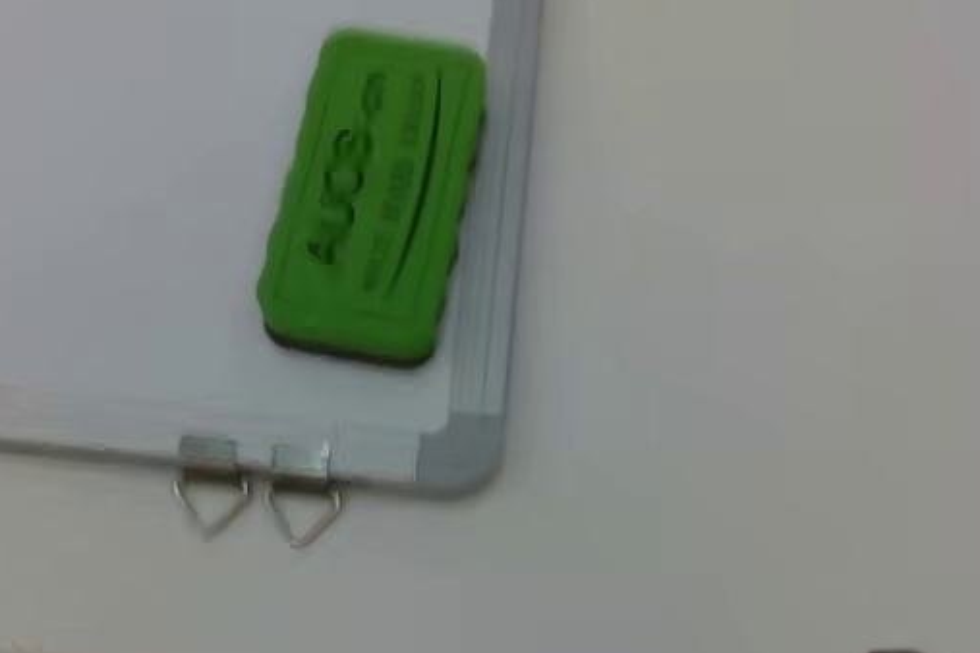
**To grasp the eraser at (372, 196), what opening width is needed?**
5.9 cm

